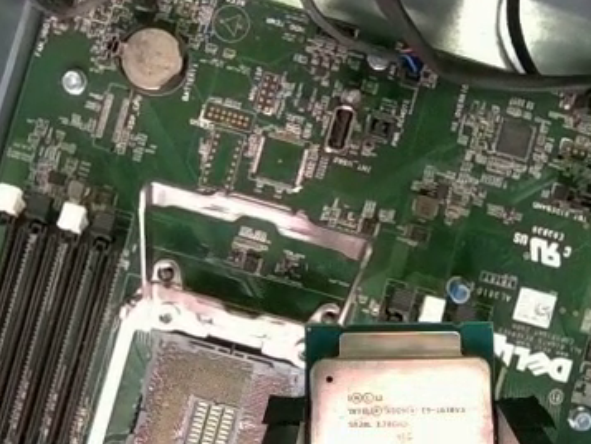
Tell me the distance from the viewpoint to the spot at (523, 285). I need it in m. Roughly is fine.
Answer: 0.22
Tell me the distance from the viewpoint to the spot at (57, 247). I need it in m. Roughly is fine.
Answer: 0.22
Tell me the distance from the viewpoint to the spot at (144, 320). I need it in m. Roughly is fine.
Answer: 0.22
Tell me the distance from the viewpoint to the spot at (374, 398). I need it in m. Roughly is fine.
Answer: 0.15
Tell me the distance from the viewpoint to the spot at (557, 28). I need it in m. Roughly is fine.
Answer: 0.22
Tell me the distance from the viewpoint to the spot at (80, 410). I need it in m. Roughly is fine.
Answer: 0.23
